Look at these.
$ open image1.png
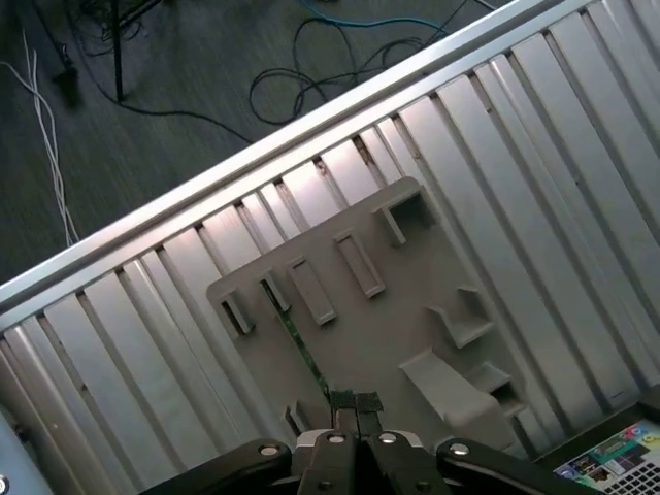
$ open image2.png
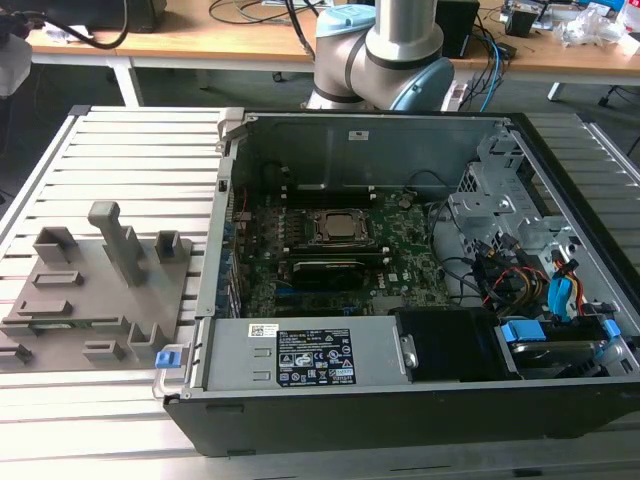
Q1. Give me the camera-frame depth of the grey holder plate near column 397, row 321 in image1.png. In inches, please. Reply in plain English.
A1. Looking through the camera, the grey holder plate near column 397, row 321 in image1.png is about 14 in away.

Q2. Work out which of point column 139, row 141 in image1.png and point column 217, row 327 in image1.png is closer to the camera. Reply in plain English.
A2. Between point column 139, row 141 in image1.png and point column 217, row 327 in image1.png, the one more in the foreground is point column 217, row 327 in image1.png.

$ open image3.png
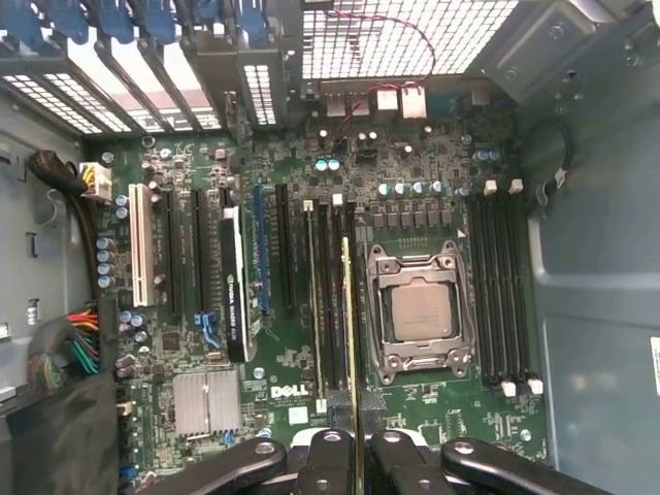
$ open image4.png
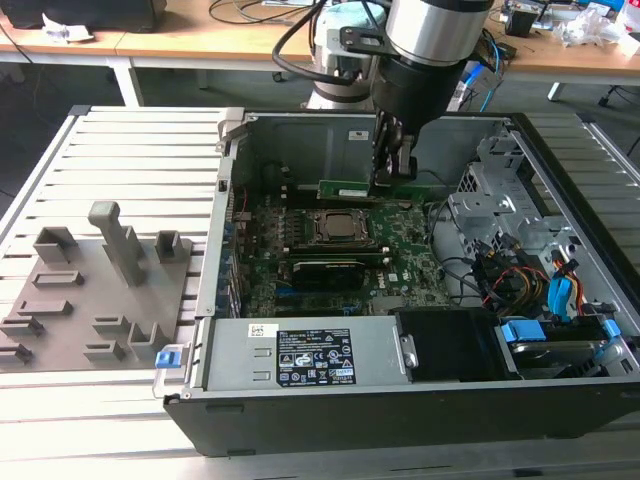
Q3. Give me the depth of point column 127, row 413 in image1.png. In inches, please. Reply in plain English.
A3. Looking through the camera, point column 127, row 413 in image1.png is about 14 in away.

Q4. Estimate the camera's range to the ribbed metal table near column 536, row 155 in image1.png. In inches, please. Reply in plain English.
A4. Relative to the camera, the ribbed metal table near column 536, row 155 in image1.png sits at a depth of 14 in.

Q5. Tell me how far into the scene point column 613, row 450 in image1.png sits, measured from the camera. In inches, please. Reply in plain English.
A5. The z-distance from the camera to point column 613, row 450 in image1.png is 13 in.

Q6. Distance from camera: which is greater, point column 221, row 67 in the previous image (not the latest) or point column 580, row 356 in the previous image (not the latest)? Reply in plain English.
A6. Out of point column 221, row 67 in the previous image (not the latest) and point column 580, row 356 in the previous image (not the latest), the one further from the camera is point column 580, row 356 in the previous image (not the latest).

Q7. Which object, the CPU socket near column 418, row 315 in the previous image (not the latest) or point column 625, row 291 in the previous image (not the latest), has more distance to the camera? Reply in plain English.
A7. From the camera's viewpoint, the farther of the CPU socket near column 418, row 315 in the previous image (not the latest) and point column 625, row 291 in the previous image (not the latest) is the CPU socket near column 418, row 315 in the previous image (not the latest).

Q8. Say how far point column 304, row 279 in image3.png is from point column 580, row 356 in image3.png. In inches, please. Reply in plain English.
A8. The Euclidean distance from point column 304, row 279 in image3.png to point column 580, row 356 in image3.png measures 8 in.

